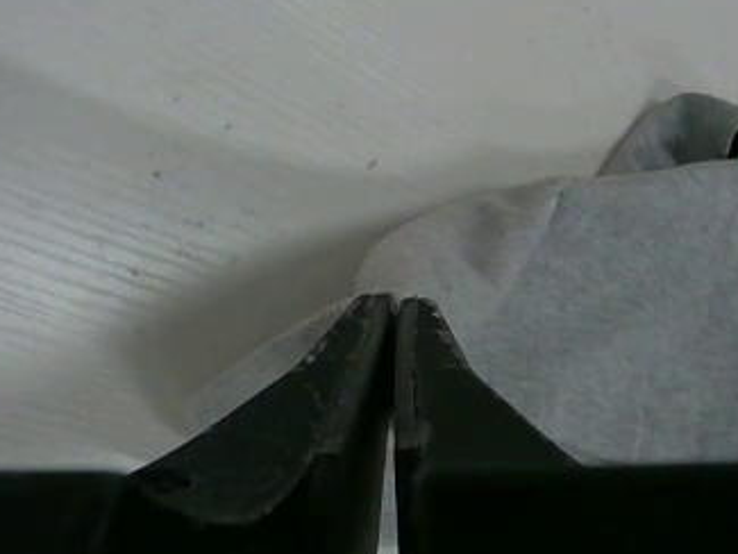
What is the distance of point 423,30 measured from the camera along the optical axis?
32.6cm

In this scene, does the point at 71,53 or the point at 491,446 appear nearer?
the point at 491,446

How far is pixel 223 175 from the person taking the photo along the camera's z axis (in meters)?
0.270

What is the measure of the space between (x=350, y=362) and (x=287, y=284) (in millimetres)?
169

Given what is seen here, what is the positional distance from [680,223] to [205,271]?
0.218 meters

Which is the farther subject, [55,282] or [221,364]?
[221,364]

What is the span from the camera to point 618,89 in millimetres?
396

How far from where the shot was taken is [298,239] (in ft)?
0.931

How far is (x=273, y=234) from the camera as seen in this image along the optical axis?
278 mm

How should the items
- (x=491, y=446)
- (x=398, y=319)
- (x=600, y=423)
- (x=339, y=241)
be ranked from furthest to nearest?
(x=600, y=423)
(x=339, y=241)
(x=398, y=319)
(x=491, y=446)

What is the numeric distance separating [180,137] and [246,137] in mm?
22

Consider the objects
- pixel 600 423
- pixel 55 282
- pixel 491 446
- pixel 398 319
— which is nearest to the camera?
pixel 491 446

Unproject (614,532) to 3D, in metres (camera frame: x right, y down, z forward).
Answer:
(0.009, 0.009, 0.033)

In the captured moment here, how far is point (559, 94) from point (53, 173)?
21.6cm

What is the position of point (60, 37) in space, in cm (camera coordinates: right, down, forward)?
(-8.5, -6.6, 24.4)

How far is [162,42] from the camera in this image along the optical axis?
263 millimetres

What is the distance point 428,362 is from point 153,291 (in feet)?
0.519

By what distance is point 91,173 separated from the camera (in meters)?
0.246

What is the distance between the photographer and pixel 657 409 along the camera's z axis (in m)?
0.377

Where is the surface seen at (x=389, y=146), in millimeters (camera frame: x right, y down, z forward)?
(7, -46, 310)

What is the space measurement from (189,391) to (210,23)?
0.367 ft

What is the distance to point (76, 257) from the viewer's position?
0.241 m

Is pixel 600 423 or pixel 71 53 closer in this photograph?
pixel 71 53
